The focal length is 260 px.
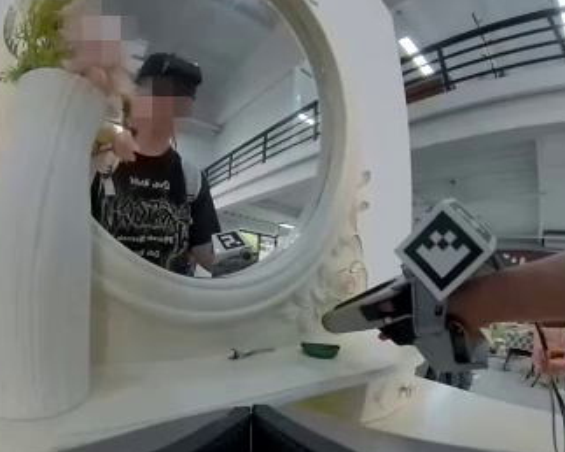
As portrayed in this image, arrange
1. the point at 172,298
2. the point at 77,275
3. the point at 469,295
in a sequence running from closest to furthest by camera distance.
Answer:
1. the point at 77,275
2. the point at 469,295
3. the point at 172,298

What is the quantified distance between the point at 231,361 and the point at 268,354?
59mm

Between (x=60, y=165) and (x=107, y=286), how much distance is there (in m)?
0.12

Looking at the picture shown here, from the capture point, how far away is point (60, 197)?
0.14 metres

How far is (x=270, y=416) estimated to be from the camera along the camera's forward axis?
0.08 m

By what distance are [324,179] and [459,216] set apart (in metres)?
0.28

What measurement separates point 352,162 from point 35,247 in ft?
1.55

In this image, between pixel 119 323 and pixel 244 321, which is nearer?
pixel 119 323

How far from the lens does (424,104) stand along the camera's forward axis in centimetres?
256.6

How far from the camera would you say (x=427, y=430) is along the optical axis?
0.28 m

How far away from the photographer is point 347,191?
466 mm

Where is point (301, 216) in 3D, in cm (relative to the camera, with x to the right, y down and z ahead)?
(3.2, -1.7, 44.8)

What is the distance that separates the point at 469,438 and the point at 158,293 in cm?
44.8

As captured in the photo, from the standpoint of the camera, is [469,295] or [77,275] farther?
[469,295]

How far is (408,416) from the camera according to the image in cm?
32.3

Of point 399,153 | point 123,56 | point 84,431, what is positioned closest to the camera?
point 84,431

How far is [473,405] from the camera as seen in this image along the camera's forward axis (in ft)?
1.16

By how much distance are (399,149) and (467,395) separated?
0.62 metres

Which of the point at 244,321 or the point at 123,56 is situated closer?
the point at 123,56

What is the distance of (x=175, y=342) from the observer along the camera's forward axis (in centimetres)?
25.4

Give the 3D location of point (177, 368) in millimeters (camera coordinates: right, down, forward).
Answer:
(-109, 146, 232)

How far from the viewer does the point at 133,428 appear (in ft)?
0.40

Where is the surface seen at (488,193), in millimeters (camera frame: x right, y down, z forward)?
(3005, -590, 3468)
